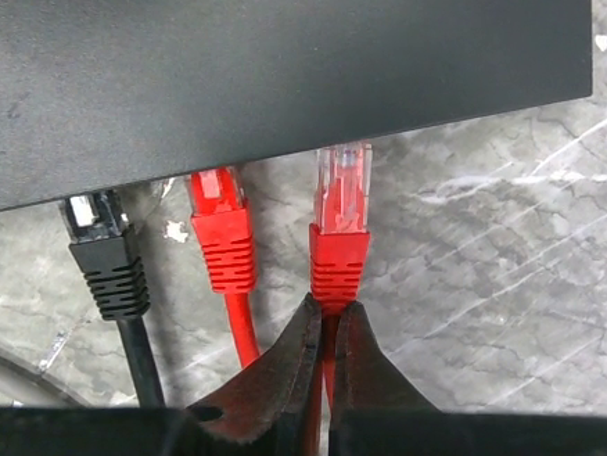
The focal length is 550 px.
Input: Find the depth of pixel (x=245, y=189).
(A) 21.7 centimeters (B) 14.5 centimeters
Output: (B) 14.5 centimeters
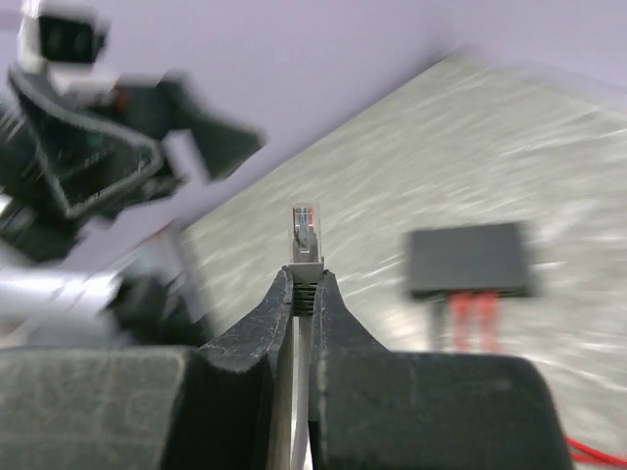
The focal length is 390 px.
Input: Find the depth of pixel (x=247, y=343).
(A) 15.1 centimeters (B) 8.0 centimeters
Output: (B) 8.0 centimeters
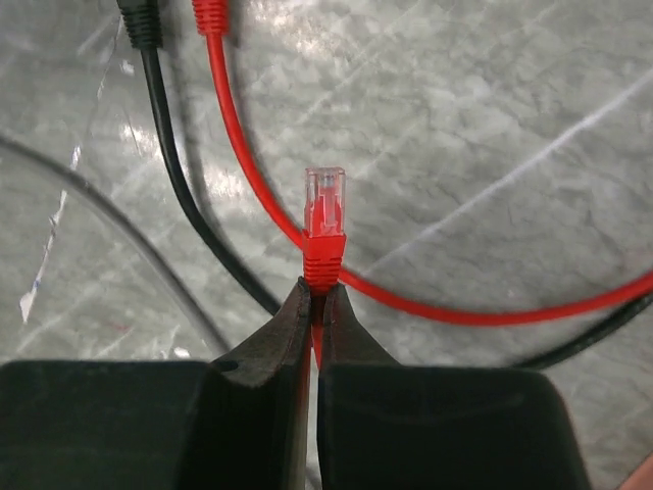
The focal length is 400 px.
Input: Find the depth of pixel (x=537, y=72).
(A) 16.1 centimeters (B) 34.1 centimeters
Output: (A) 16.1 centimeters
